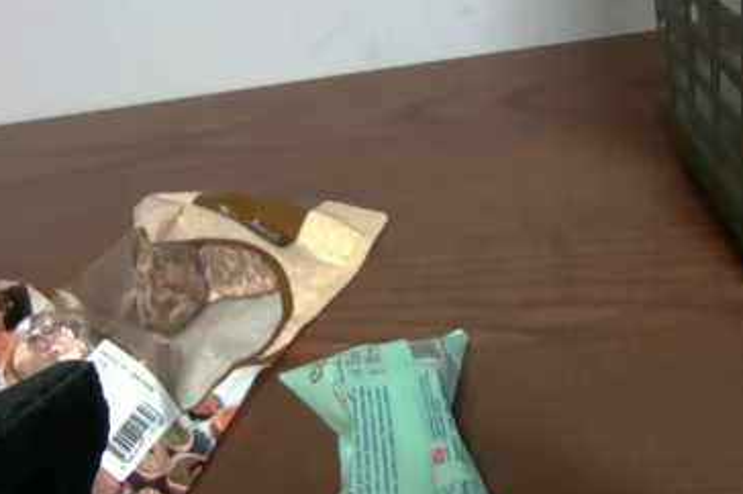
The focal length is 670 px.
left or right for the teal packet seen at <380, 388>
Left
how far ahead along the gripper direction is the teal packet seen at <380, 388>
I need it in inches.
4.6 inches
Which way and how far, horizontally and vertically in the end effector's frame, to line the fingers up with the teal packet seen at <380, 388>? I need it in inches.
0.5 inches left / 4.5 inches down
